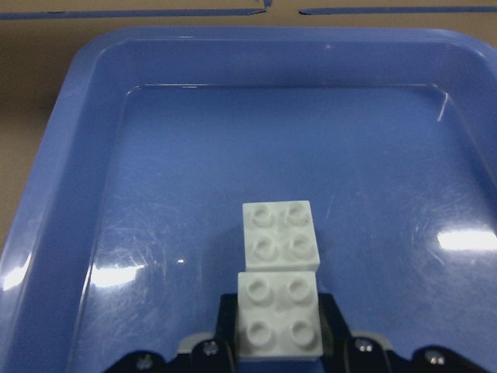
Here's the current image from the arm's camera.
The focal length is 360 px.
the block at column 278, row 228 est. width: 3.2 cm
